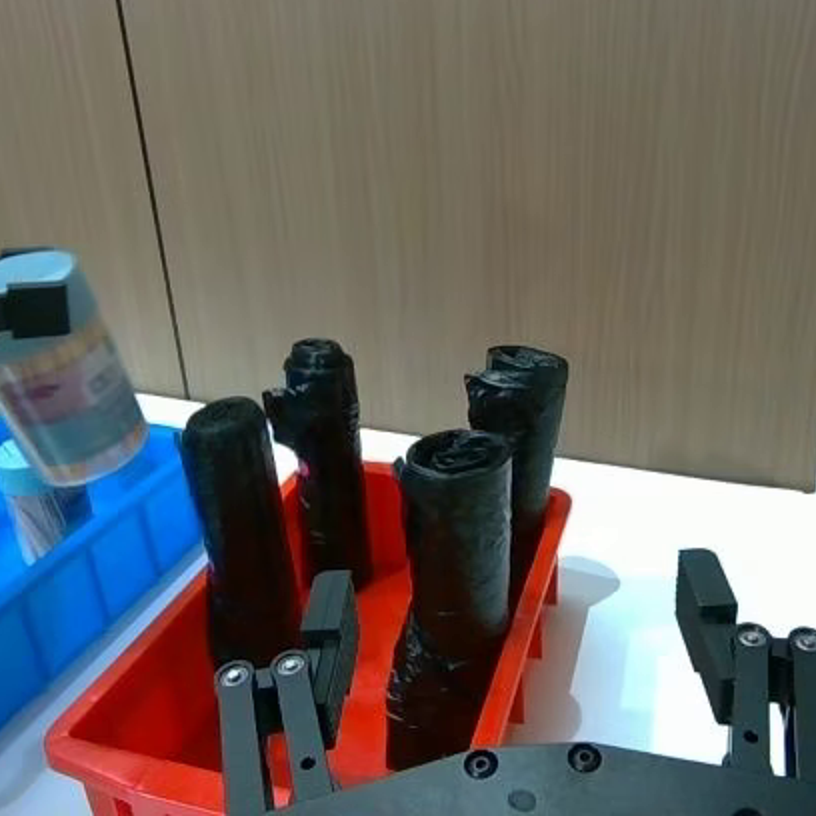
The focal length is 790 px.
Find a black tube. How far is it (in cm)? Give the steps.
Location: (225, 445)
Edges: (205, 538), (282, 526)
Apparent size = √((282 - 205)² + (538 - 526)²) = 78 px
True size ≈ 3.6 cm
Distance from the camera = focal length × true size / apparent size = 790 × 3.6 / 78 = 36.5 cm
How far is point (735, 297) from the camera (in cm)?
56.9
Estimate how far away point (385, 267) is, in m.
0.647
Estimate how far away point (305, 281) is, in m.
0.675
